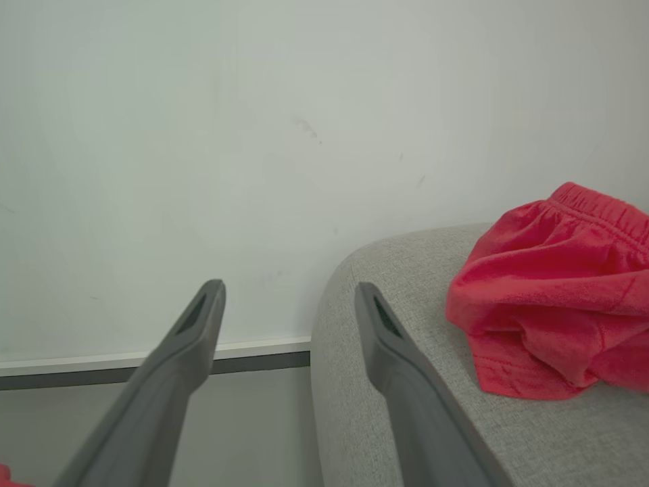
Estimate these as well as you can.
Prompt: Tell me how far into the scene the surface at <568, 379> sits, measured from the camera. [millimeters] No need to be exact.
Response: 162 mm

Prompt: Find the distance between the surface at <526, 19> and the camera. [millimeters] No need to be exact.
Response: 412 mm

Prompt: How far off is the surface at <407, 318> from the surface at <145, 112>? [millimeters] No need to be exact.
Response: 378 mm

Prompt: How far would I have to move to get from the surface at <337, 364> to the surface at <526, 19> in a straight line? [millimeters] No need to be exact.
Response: 448 mm

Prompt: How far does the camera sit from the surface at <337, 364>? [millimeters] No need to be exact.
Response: 275 mm

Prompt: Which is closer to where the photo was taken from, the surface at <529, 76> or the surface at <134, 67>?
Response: The surface at <134, 67>

